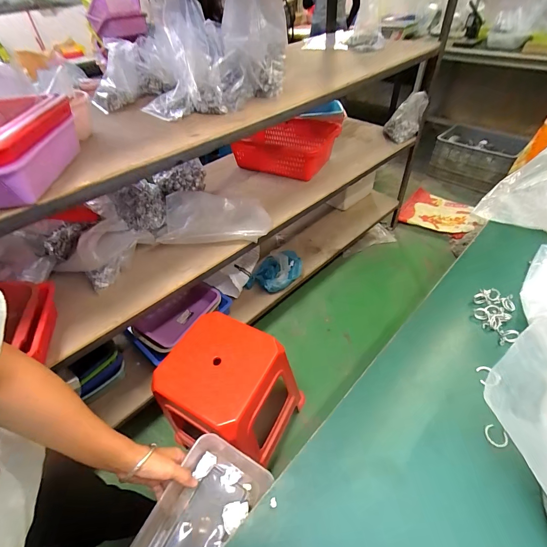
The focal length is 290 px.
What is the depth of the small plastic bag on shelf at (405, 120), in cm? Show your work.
Endpoints: (427, 94), (390, 140)
Actual size ≈ 28.4 cm
Size in pixels = √((427 − 390)² + (140 − 94)²) = 59 px
Depth = focal length × actual size / size in pixels = 290 × 28.4 / 59 = 139.6 cm
